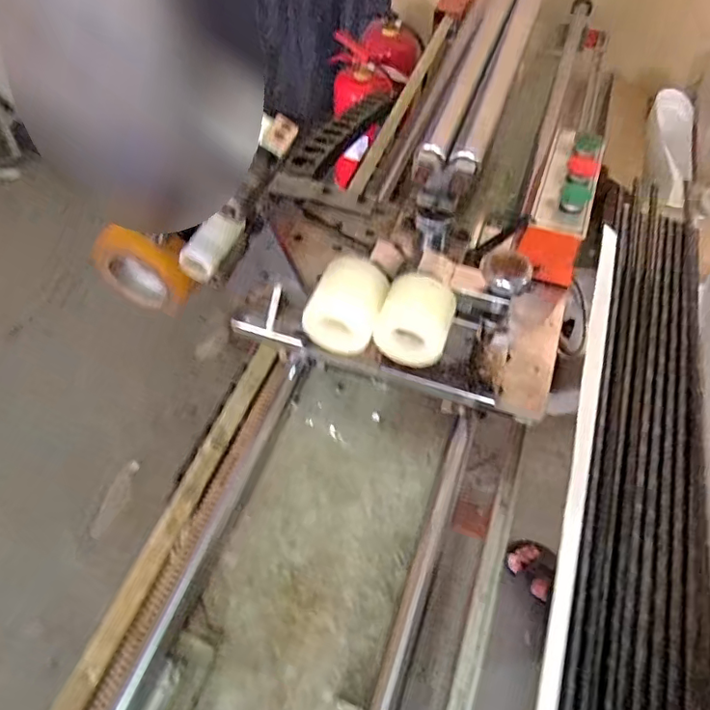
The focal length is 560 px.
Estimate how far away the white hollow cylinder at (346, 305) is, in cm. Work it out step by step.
Edge pixels: (361, 256), (327, 351)
Real span ≈ 10.0 cm
Span in the image = √((361 − 327)² + (351 − 256)²) = 101 px
Distance from the camera = focal length × real span ÷ span in the image = 560 × 10.0 ÷ 101 = 55.4 cm
